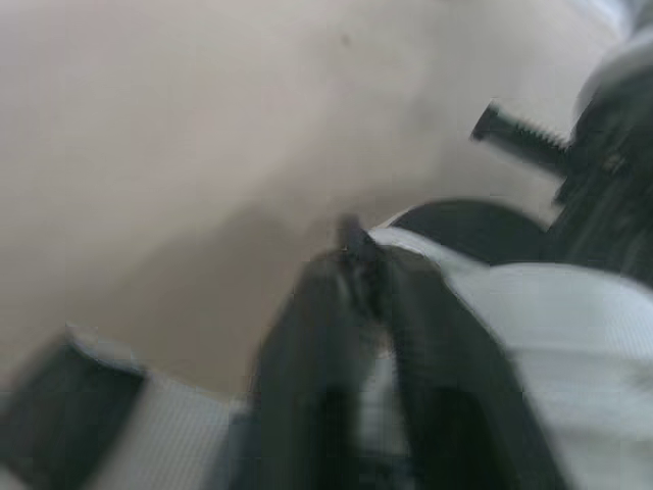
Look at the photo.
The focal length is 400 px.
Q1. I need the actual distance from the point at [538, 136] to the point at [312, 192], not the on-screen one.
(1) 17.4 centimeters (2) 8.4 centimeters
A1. (2)

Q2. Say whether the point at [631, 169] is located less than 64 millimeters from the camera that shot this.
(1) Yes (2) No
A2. (2)

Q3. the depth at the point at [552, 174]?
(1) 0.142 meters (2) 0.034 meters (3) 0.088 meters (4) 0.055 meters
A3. (1)

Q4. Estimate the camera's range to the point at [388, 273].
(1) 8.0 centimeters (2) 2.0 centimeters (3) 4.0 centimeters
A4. (1)

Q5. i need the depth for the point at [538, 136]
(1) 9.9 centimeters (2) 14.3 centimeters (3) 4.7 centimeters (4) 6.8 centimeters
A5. (2)

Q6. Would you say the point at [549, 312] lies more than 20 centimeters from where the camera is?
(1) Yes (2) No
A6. (2)

